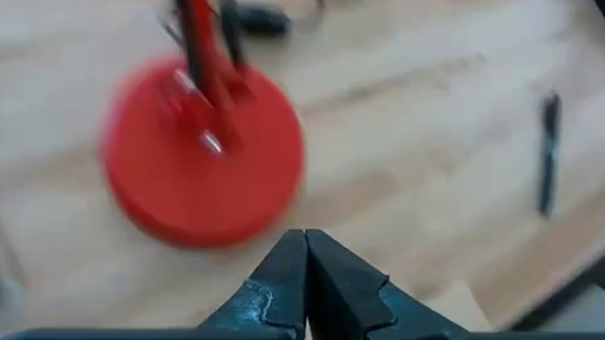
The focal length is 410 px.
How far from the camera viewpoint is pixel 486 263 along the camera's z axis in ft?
1.239

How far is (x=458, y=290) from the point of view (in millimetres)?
360

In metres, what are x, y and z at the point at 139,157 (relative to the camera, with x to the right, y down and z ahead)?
(-0.113, -0.009, 0.278)

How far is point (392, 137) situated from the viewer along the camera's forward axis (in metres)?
0.382

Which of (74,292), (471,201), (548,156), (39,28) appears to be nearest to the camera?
(74,292)

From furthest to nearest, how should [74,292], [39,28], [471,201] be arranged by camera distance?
[471,201]
[39,28]
[74,292]

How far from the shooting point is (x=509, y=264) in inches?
15.22

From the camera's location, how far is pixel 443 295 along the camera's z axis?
0.353m

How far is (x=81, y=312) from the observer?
0.845 feet

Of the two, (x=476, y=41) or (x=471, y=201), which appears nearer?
(x=471, y=201)

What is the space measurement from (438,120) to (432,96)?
0.026 meters

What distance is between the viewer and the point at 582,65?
0.510 metres

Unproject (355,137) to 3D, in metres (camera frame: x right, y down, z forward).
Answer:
(0.046, -0.029, 0.368)

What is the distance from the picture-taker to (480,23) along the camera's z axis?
469mm

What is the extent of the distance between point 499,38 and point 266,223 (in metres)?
0.353

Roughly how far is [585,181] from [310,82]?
0.316 m

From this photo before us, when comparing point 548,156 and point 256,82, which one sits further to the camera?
point 548,156

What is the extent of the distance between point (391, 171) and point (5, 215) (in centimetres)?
30.0

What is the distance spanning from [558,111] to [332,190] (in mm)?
293

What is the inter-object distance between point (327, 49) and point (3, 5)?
0.266 m

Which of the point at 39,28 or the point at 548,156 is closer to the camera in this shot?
the point at 39,28

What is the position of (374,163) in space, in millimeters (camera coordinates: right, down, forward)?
(62, -5, 367)

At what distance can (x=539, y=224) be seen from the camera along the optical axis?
413 millimetres
